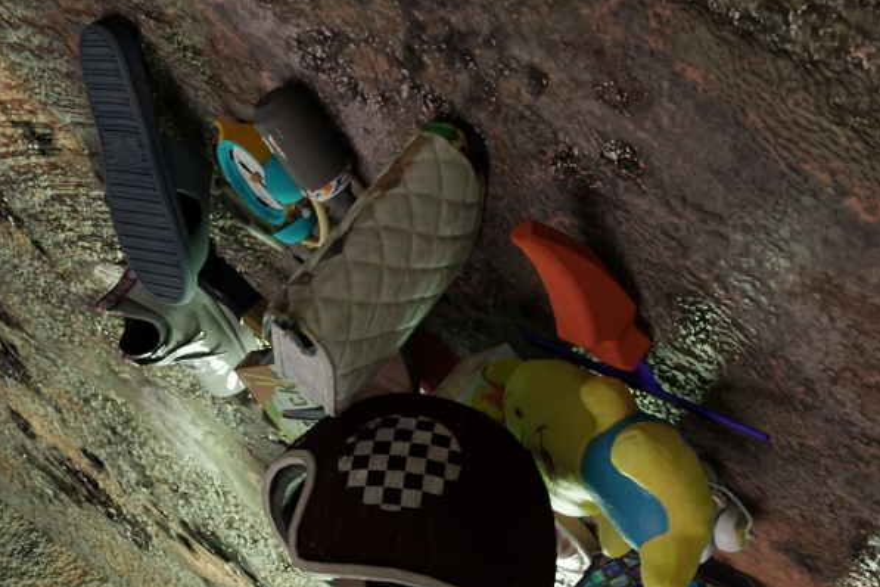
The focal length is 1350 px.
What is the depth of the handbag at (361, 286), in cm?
95.1
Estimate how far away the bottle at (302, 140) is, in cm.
104.6
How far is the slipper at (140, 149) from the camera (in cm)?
120.1
